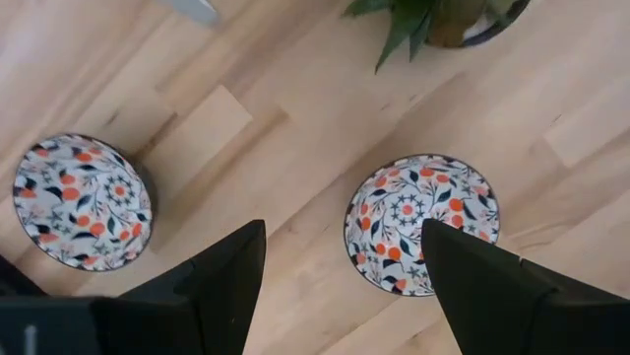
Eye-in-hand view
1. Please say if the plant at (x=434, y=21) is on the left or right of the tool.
The answer is right.
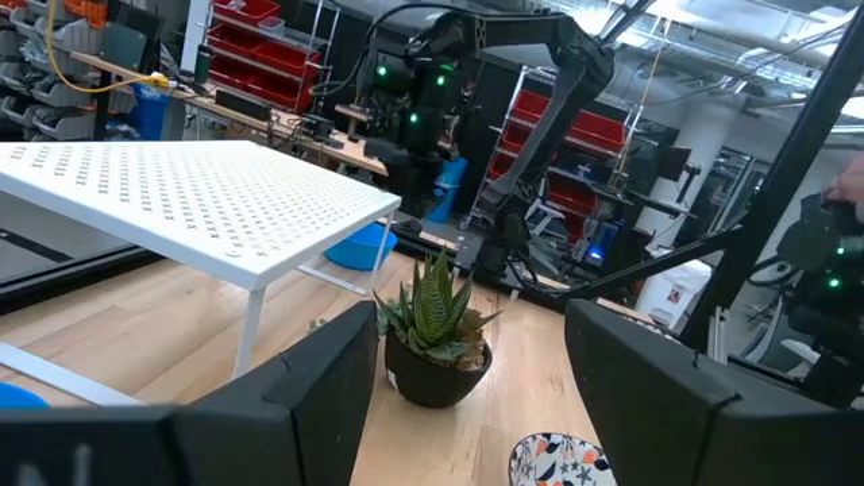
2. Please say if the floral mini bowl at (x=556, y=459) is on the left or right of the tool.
The answer is right.
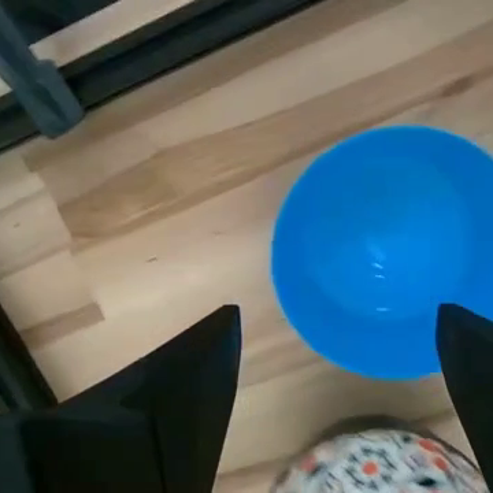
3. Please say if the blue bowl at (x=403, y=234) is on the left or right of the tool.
The answer is right.
